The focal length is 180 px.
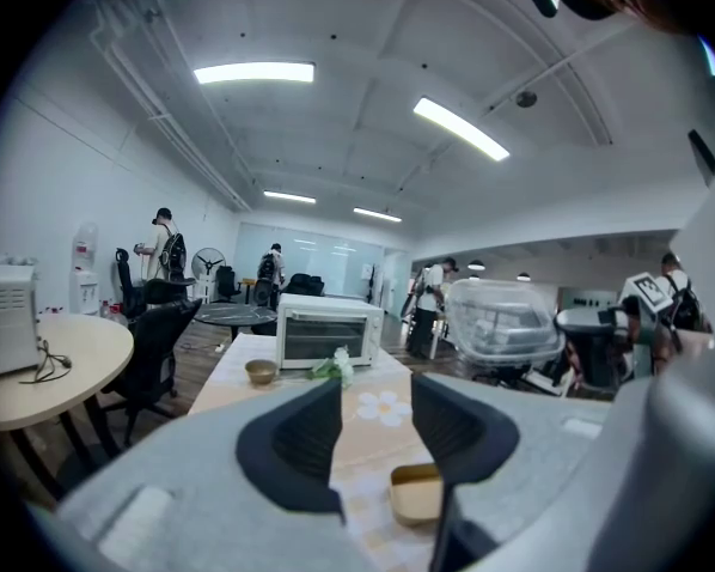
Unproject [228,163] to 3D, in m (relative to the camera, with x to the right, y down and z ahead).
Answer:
(-3.027, -2.821, 3.273)

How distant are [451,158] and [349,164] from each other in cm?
222.4

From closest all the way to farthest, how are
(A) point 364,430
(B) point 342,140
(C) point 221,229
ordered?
(A) point 364,430 < (B) point 342,140 < (C) point 221,229

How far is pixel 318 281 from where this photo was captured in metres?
5.006

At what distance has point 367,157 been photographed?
11.103 ft

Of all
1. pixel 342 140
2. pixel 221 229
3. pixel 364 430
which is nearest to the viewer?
pixel 364 430

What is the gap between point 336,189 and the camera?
469.4 cm

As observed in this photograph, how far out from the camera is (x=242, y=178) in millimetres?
4010

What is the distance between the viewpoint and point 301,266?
508.7 cm

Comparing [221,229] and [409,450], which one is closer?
[409,450]

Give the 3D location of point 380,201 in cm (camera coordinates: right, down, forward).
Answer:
(69.6, -261.6, 525.1)

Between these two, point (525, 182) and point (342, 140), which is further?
point (342, 140)

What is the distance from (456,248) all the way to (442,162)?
6.471ft

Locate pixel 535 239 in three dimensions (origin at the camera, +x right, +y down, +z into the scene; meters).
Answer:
(2.759, -0.733, 2.033)

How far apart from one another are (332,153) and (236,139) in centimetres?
217.0

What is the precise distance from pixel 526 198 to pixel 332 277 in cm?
488.9

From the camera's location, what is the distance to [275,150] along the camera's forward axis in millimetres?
3332

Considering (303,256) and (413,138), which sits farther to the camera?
(303,256)

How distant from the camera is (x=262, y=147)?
3.232m

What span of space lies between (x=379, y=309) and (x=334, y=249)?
4.718 meters

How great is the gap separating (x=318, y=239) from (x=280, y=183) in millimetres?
1953

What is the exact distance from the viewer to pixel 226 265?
4509mm

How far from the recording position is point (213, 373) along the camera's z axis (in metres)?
0.508
